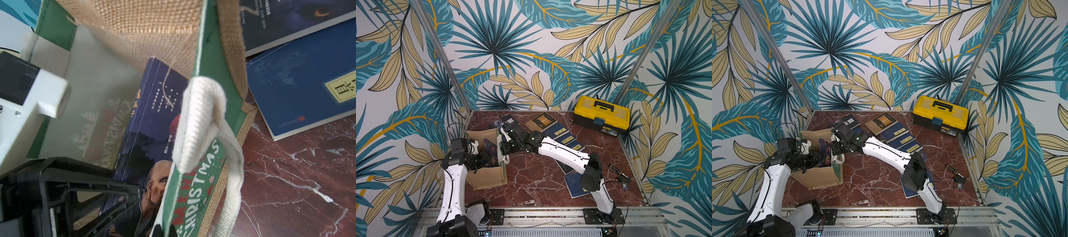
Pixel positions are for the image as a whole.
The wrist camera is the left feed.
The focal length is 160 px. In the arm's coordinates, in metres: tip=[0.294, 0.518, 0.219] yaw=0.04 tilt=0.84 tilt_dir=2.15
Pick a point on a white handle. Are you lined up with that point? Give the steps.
White handle: at (200, 118)
Where the gripper would land, going straight down: (225, 201)
Error right in the picture ~ 0.033 m (measured parallel to the ground, though from here the point appears left of the landing spot)
Error up in the picture ~ 0.051 m
Picture right, in the arm's axes = (cos(yaw), sin(yaw)) = (cos(0.04), sin(0.04)) = (0.999, 0.040)
Picture up, in the arm's axes = (-sin(yaw), cos(yaw)) = (-0.040, 0.999)
Move = error right * picture right + error up * picture up = 0.033 * (0.999, 0.040) + 0.051 * (-0.040, 0.999) = (0.031, 0.052) m
Goal = tip + move = (0.294, 0.518) + (0.031, 0.052) = (0.325, 0.570) m
Distance to move = sqrt(0.031**2 + 0.052**2) = 0.061 m
Lined up (within 0.02 m)? 0.061 >= 0.02, so no
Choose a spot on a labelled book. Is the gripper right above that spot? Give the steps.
Labelled book: at (325, 86)
Where the gripper would land, going straight down: (225, 201)
Error right in the picture ~ 0.140 m
Error up in the picture ~ 0.143 m
Picture right, in the arm's axes = (cos(yaw), sin(yaw)) = (cos(0.04), sin(0.04)) = (0.999, 0.040)
Picture up, in the arm's axes = (-sin(yaw), cos(yaw)) = (-0.040, 0.999)
Move = error right * picture right + error up * picture up = 0.140 * (0.999, 0.040) + 0.143 * (-0.040, 0.999) = (0.134, 0.148) m
Goal = tip + move = (0.294, 0.518) + (0.134, 0.148) = (0.428, 0.666) m
Distance to move = sqrt(0.134**2 + 0.148**2) = 0.200 m
Lined up (within 0.02 m)? 0.200 >= 0.02, so no
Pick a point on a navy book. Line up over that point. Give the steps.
Navy book: at (152, 138)
Where the gripper would land, going straight down: (225, 201)
Error right in the picture ~ -0.041 m
Error up in the picture ~ 0.068 m
Picture right, in the arm's axes = (cos(yaw), sin(yaw)) = (cos(0.04), sin(0.04)) = (0.999, 0.040)
Picture up, in the arm's axes = (-sin(yaw), cos(yaw)) = (-0.040, 0.999)
Move = error right * picture right + error up * picture up = -0.041 * (0.999, 0.040) + 0.068 * (-0.040, 0.999) = (-0.044, 0.066) m
Goal = tip + move = (0.294, 0.518) + (-0.044, 0.066) = (0.250, 0.584) m
Distance to move = sqrt((-0.044)**2 + 0.066**2) = 0.079 m
Lined up already (within 0.02 m)? 0.079 >= 0.02, so no
